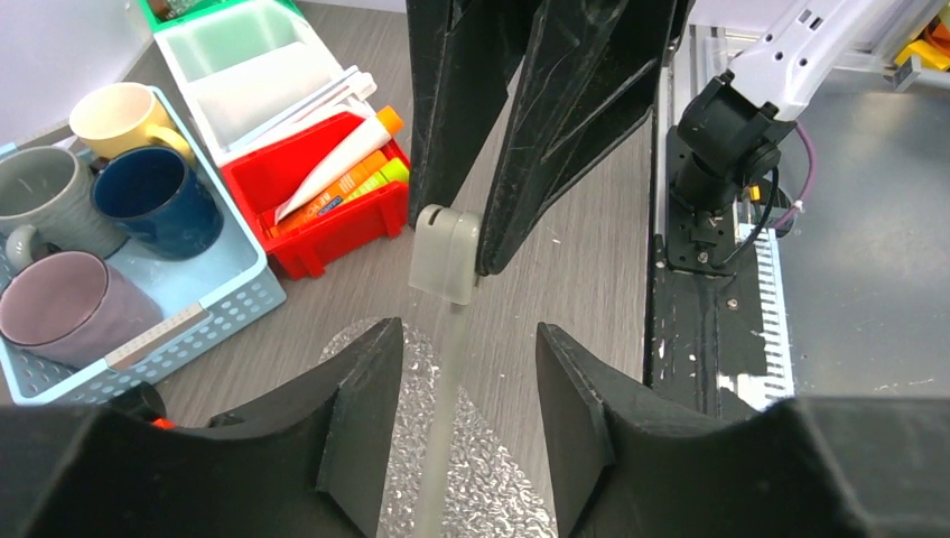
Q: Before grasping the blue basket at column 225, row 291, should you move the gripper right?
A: No.
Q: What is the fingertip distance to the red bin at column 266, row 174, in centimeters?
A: 42.8 cm.
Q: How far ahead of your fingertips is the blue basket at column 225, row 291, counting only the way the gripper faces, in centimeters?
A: 16.4 cm.
